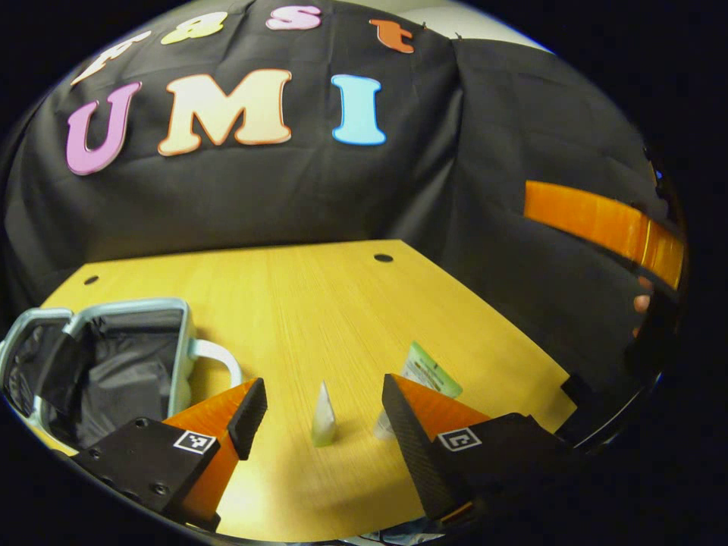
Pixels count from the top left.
Find the distance between the surface at 318,198 and the camera.
Options: 40.2 centimetres | 63.4 centimetres
63.4 centimetres

Find the distance between the surface at 389,300 and the camera.
Options: 47.7 centimetres | 81.4 centimetres
47.7 centimetres

Find the distance between the surface at 117,260 and the camera.
Options: 67.0 centimetres | 98.6 centimetres | 45.6 centimetres | 31.0 centimetres
45.6 centimetres

